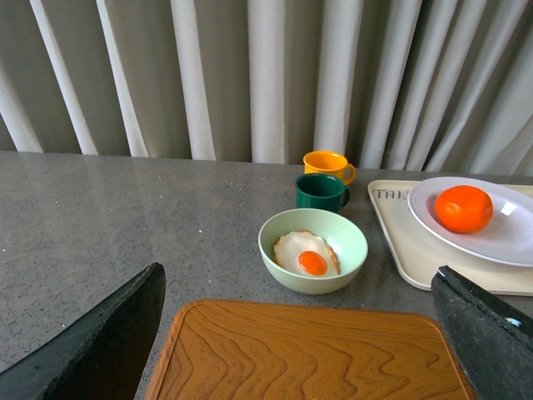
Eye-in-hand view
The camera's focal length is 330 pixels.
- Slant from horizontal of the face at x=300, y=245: 11 deg
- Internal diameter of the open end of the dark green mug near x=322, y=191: 6.6 centimeters
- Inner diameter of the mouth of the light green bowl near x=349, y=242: 12.7 centimeters
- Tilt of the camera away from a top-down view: 59 deg
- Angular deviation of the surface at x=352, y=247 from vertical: 24 deg
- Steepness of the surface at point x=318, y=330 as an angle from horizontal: 1 deg
